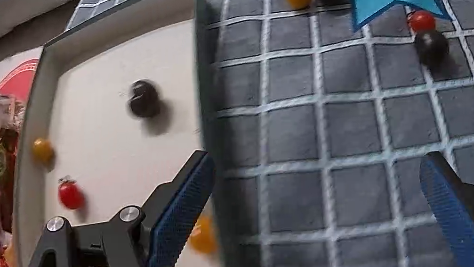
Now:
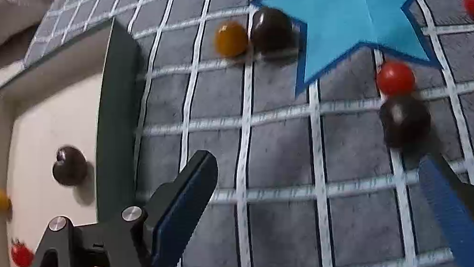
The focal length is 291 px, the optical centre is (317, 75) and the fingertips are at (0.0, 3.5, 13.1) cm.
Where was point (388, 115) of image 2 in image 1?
[421, 41]
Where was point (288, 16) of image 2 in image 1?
out of view
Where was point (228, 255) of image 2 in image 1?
[310, 145]
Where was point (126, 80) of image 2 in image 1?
[205, 25]
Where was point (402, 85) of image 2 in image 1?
[428, 24]
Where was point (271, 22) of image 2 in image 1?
out of view
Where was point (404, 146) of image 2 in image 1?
[432, 65]
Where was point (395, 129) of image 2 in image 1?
[426, 51]
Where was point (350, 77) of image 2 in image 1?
[390, 21]
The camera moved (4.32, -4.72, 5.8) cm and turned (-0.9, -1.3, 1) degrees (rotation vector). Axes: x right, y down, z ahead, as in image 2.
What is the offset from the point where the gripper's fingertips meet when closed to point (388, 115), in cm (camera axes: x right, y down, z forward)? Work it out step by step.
Same point in image 1: (421, 41)
Lens distortion: small
With the camera's turn undone = (421, 41) rotated by (0.9, 1.3, -1) degrees = (428, 34)
Disparity in y = 34 − 115 = -81 px
Pixels from centre = 34 − 75 = -41 px
Depth = (focal length × move down − pixels from centre × move ahead) ÷ disparity = (291 × (-4.72) − (-41) × 5.8) ÷ (-81) = (-1373.52 − (-237.8)) ÷ (-81) = -1135.72 ÷ (-81) = 14.0 cm
Right of the camera = (x − centre x) × depth ÷ focal length = (388 − 317) × 14.0 ÷ 291 = 3.4 cm
Down from the camera = (y − centre y) × depth ÷ focal length = (115 − 75) × 14.0 ÷ 291 = 1.9 cm
Offset = (right, down, depth) − fingertips = (3.4, 1.9, 14.0) − (0.0, 3.5, 13.1) = (3.4, -1.6, 0.9) cm
If I closed now, would that point be between the fingertips? maybe
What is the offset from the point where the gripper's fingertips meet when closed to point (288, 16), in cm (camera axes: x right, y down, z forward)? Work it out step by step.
Same point in image 1: out of view, so can't triangulate
Depth by eye ≈ 17.5 cm
Right of the camera = (x − centre x) × depth ÷ focal length = (288 − 317) × 17.5 ÷ 291 = -1.7 cm
Down from the camera = (y − centre y) × depth ÷ focal length = (16 − 75) × 17.5 ÷ 291 = -3.5 cm
Offset = (right, down, depth) − fingertips = (-1.7, -3.5, 17.5) − (0.0, 3.5, 13.1) = (-1.7, -7.0, 4.4) cm
If I closed now, would that point be between the fingertips? no
